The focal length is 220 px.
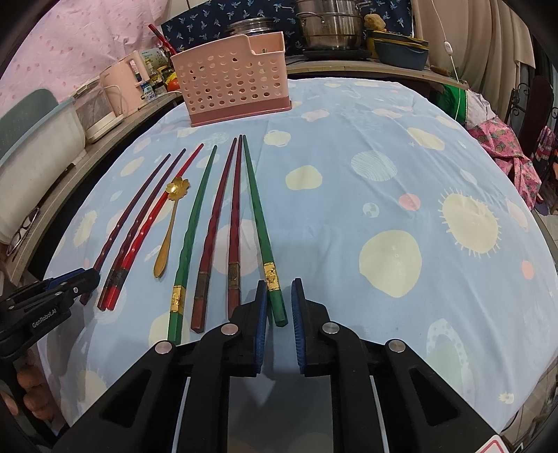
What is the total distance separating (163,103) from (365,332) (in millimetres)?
755

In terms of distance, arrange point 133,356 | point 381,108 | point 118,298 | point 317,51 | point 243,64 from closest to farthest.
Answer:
point 133,356 → point 118,298 → point 243,64 → point 381,108 → point 317,51

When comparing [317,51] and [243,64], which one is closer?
[243,64]

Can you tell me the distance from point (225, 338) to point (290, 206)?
0.399 ft

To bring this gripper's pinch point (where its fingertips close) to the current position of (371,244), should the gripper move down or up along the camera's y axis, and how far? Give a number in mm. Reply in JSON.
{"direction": "up", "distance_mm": 30}

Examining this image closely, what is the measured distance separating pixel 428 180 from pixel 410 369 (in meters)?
0.179

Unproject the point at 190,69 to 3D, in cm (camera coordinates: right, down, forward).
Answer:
(-14.7, -26.9, 25.3)

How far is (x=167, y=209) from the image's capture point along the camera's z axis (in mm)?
197

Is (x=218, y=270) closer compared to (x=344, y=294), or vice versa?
(x=344, y=294)

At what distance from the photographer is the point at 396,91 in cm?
36.3

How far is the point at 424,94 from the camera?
0.581 m

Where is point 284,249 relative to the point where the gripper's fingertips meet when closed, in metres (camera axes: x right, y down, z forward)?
(0.002, -0.027, 0.016)

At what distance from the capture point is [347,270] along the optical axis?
12.8 cm

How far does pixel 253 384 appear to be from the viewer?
0.304 ft

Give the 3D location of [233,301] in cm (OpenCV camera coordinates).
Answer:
(-2.8, 4.1, 12.5)

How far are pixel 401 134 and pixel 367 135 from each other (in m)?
0.048

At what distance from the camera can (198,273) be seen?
5.50 inches

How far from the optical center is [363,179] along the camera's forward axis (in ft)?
0.579

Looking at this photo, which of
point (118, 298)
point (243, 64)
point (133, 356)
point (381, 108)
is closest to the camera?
point (133, 356)

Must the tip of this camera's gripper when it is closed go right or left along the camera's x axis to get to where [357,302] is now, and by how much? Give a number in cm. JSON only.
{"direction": "right", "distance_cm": 4.3}

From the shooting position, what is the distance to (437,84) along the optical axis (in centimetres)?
52.7

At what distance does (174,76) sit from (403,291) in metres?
1.253

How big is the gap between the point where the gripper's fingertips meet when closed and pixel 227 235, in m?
0.064

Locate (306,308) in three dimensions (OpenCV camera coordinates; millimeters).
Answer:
(11, 31, 85)

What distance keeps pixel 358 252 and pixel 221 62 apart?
33.3 cm

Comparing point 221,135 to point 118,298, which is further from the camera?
point 221,135

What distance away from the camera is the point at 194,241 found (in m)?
0.162
